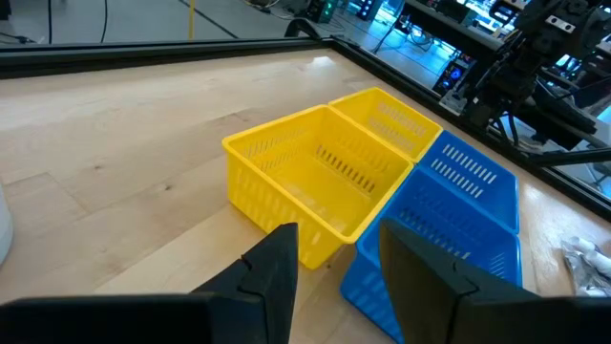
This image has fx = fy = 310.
Input: Along the gripper's pointing axis, does a displacement of 10 inches leave the fingertips short of the plane level with the yellow tray seen at (317, 175)? (Y/N)
Output: N
Input: which way does the yellow tray seen at (317, 175) need to move to get to the blue slatted plastic basket seen at (452, 202)? left or right?
Output: right
Input: Is 3 inches of forward travel enough to carry the fingertips beyond the point where they line up with the blue slatted plastic basket seen at (452, 202)? (Y/N)
Output: N
